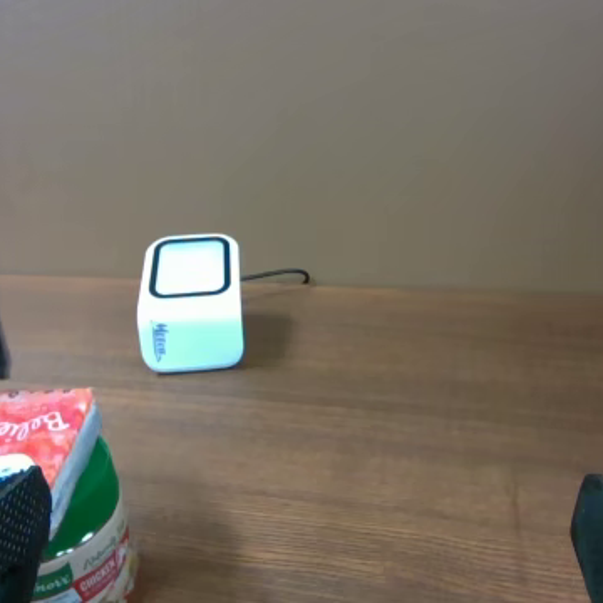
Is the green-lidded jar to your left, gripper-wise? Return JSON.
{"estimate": true}
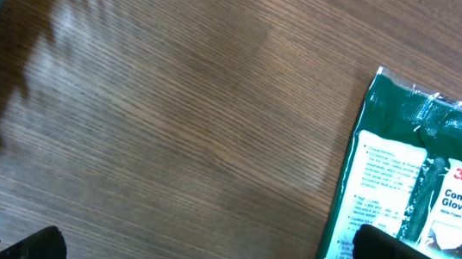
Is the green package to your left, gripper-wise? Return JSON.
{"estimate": false}
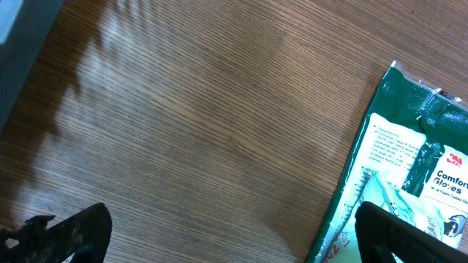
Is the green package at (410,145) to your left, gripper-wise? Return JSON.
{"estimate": false}
